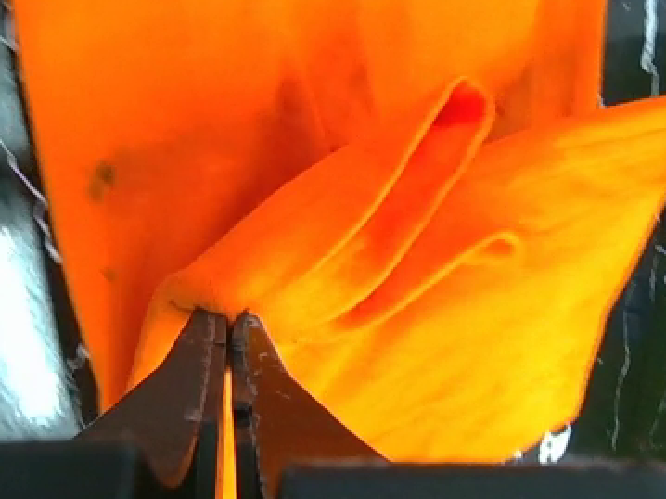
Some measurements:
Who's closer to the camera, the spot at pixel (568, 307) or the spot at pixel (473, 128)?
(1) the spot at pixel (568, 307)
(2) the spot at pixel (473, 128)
2
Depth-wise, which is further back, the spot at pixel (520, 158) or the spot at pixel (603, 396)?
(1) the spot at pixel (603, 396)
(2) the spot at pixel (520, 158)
1
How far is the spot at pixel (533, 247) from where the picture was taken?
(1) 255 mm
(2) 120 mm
1
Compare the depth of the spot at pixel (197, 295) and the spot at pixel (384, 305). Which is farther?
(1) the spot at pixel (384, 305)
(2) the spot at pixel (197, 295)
1
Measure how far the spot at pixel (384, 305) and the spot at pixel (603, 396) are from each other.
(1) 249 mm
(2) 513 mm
1
